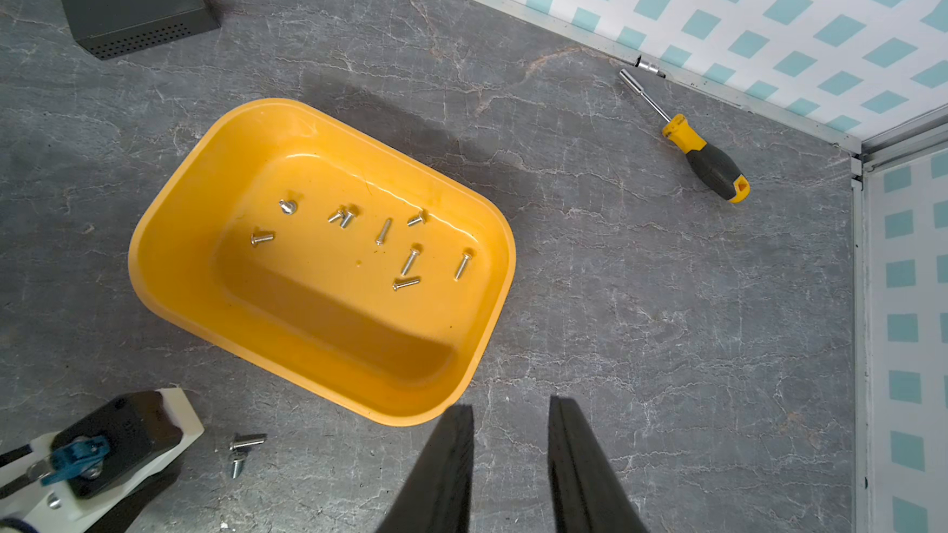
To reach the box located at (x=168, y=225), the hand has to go left.
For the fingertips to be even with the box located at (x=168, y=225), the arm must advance 0.170 m.
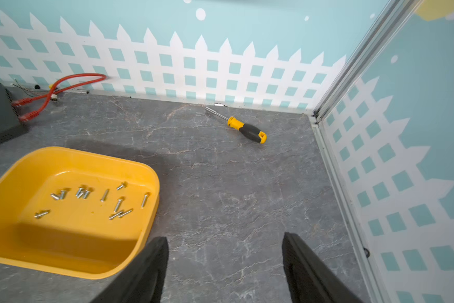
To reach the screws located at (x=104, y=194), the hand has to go left.
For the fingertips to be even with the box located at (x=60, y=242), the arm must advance 0.135 m.
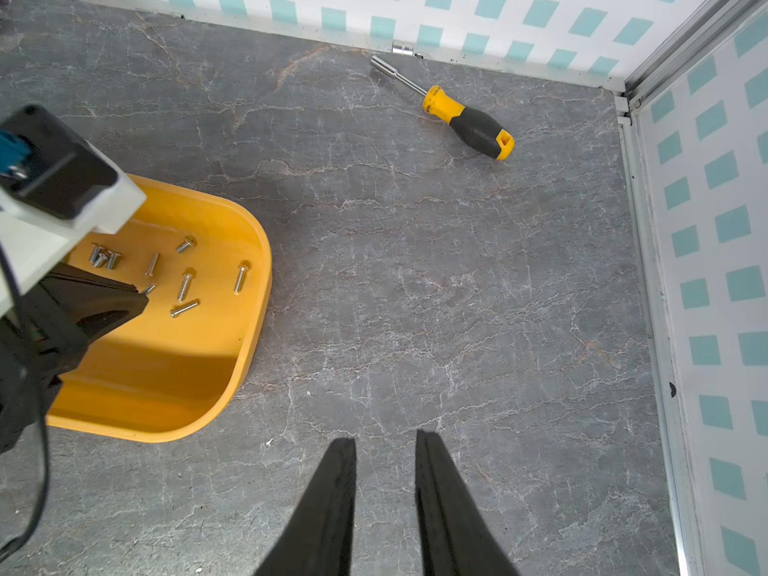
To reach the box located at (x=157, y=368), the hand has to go left.
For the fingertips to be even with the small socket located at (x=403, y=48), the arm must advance 0.414 m.
